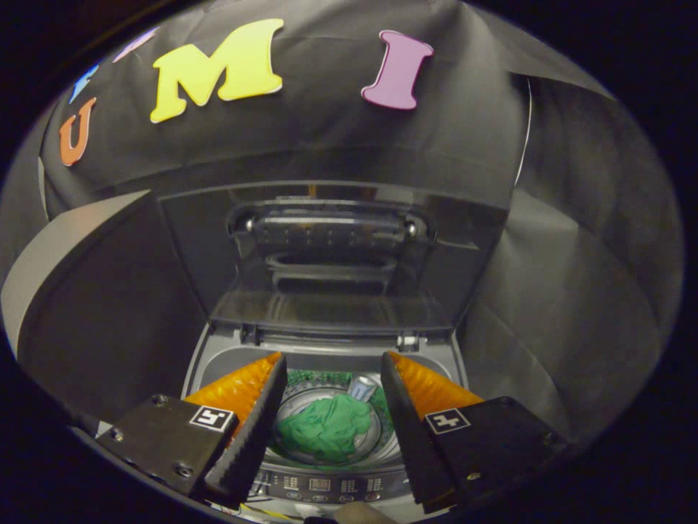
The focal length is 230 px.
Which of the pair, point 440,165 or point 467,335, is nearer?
point 440,165

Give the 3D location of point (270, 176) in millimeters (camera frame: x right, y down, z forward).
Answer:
(-202, -254, 544)

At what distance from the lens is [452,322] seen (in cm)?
29.3

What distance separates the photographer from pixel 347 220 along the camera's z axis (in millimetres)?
197

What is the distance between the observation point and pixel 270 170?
532mm

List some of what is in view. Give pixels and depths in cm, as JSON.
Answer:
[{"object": "washing machine", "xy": [200, 367], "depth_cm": 24.4}]

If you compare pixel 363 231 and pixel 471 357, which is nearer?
pixel 363 231

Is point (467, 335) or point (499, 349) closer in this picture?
point (499, 349)

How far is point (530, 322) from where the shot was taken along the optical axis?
436mm

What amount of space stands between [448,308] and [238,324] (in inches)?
11.33

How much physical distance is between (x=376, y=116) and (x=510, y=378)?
2.844ft

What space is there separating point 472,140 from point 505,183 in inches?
6.03

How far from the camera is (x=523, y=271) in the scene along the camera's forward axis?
0.46 m

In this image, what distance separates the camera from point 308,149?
50.5cm

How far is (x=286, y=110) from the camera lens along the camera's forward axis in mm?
415

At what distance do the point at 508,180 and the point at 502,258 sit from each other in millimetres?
237

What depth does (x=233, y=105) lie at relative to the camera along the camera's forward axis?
0.37 m

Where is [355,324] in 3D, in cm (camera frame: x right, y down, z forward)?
(0.8, 9.2, 29.4)
